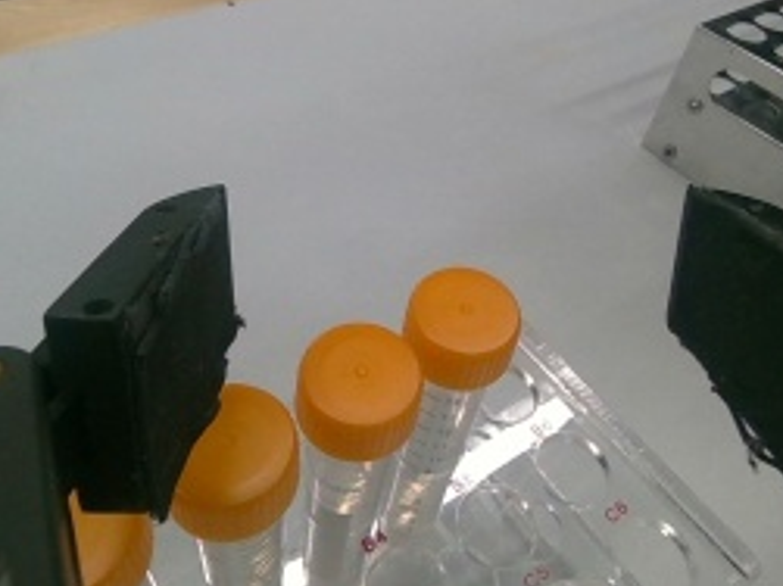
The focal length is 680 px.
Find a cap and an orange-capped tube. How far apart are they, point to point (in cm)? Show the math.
Cap: pixel (357, 378), depth ~ 10.9 cm
Orange-capped tube: pixel (463, 313), depth ~ 12.2 cm
Offset in the image plane ~ 2.1 cm
Depth offset = 12.2 - 10.9 = 1.3 cm
Total distance = sqrt(offset in the image plane**2 + depth offset**2) = sqrt(2.1**2 + 1.3**2) = 2.5 cm
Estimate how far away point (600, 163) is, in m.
0.354
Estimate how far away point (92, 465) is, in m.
0.069
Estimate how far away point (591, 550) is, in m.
0.145
